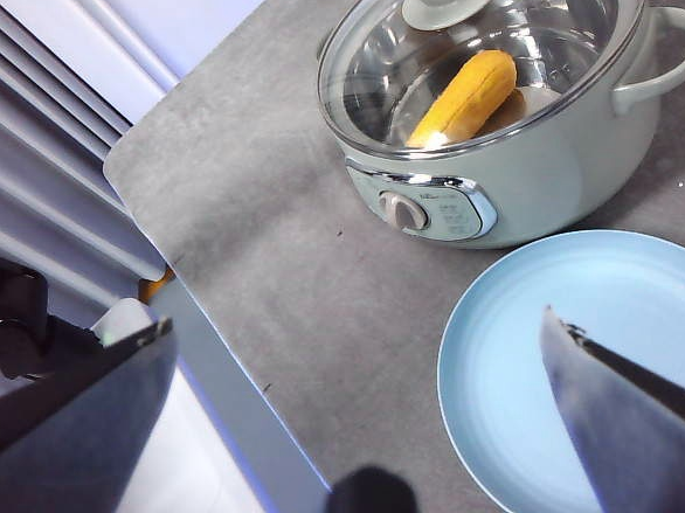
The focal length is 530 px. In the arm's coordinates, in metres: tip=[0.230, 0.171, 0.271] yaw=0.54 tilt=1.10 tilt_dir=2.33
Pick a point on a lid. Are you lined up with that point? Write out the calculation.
Lid: at (565, 9)
Going straight down, the gripper lands: below the picture
Gap right in the picture: about 0.114 m
Gap up in the picture: about 0.352 m
Picture right, in the arm's axes = (cos(yaw), sin(yaw)) = (cos(0.54), sin(0.54)) = (0.858, 0.514)
Picture up, in the arm's axes = (-sin(yaw), cos(yaw)) = (-0.514, 0.858)
Move = gap right * picture right + gap up * picture up = 0.114 * (0.858, 0.514) + 0.352 * (-0.514, 0.858) = (-0.083, 0.361) m
New position = tip + move = (0.230, 0.171) + (-0.083, 0.361) = (0.147, 0.532) m
Length of the move = sqrt((-0.083)^2 + 0.361^2) = 0.370 m
Lined up (within 0.02 m)? 0.370 >= 0.02, so no
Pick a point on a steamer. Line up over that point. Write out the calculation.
Steamer: at (530, 186)
Going straight down, the gripper lands: below the picture
Gap right in the picture: about 0.052 m
Gap up in the picture: about 0.179 m
Picture right, in the arm's axes = (cos(yaw), sin(yaw)) = (cos(0.54), sin(0.54)) = (0.858, 0.514)
Picture up, in the arm's axes = (-sin(yaw), cos(yaw)) = (-0.514, 0.858)
Move = gap right * picture right + gap up * picture up = 0.052 * (0.858, 0.514) + 0.179 * (-0.514, 0.858) = (-0.047, 0.180) m
New position = tip + move = (0.230, 0.171) + (-0.047, 0.180) = (0.183, 0.351) m
Length of the move = sqrt((-0.047)^2 + 0.180^2) = 0.186 m
Lined up before the move (within 0.02 m)? 0.186 >= 0.02, so no
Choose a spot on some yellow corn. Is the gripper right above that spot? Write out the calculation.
Yellow corn: at (465, 99)
Going straight down, the gripper lands: below the picture
Gap right in the picture: about 0.023 m
Gap up in the picture: about 0.283 m
Picture right, in the arm's axes = (cos(yaw), sin(yaw)) = (cos(0.54), sin(0.54)) = (0.858, 0.514)
Picture up, in the arm's axes = (-sin(yaw), cos(yaw)) = (-0.514, 0.858)
Move = gap right * picture right + gap up * picture up = 0.023 * (0.858, 0.514) + 0.283 * (-0.514, 0.858) = (-0.126, 0.255) m
New position = tip + move = (0.230, 0.171) + (-0.126, 0.255) = (0.104, 0.426) m
Length of the move = sqrt((-0.126)^2 + 0.255^2) = 0.284 m
Lined up (within 0.02 m)? 0.284 >= 0.02, so no
